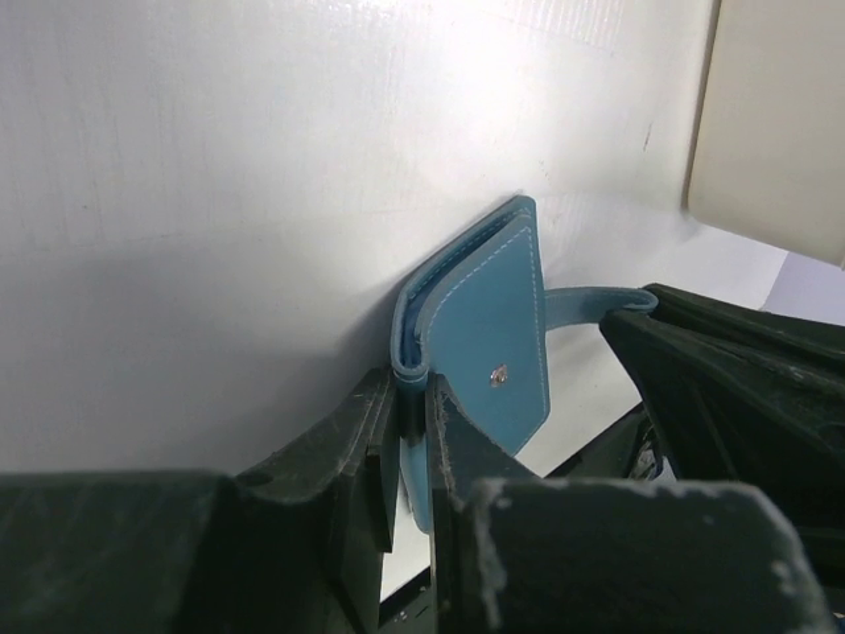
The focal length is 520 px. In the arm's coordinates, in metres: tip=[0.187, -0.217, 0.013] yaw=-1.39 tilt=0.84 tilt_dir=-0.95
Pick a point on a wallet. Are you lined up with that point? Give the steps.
Wallet: at (473, 316)
Going straight down, the gripper lands at: (389, 363)
Error right in the picture: about 0.026 m
Error up in the picture: about 0.009 m
Picture right, in the arm's axes = (cos(yaw), sin(yaw)) = (cos(-1.39), sin(-1.39)) = (0.180, -0.984)
Picture up, in the arm's axes = (-sin(yaw), cos(yaw)) = (0.984, 0.180)
Move = error right * picture right + error up * picture up = 0.026 * (0.180, -0.984) + 0.009 * (0.984, 0.180) = (0.014, -0.024) m
Target = tip + move = (0.187, -0.217) + (0.014, -0.024) = (0.201, -0.241) m
Distance to move = sqrt(0.014^2 + (-0.024)^2) = 0.028 m
Lined up (within 0.02 m)? 0.028 >= 0.02, so no
